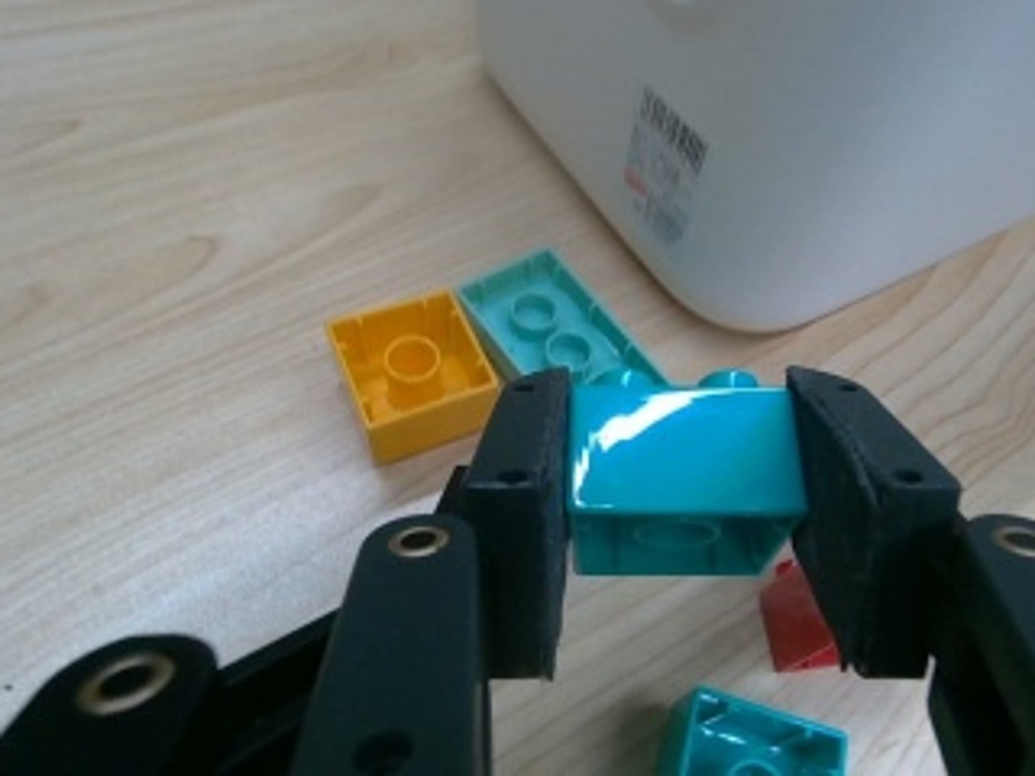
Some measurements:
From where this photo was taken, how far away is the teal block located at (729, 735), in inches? 5.4 inches
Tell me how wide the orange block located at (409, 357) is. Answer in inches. 1.2 inches
